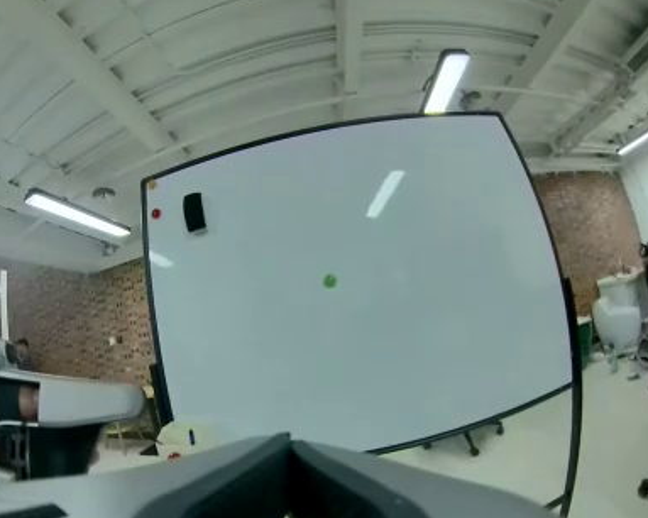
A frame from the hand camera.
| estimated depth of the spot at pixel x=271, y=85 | 1.85 m |
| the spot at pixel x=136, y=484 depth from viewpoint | 0.04 m |
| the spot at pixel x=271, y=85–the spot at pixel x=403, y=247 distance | 1.89 m |
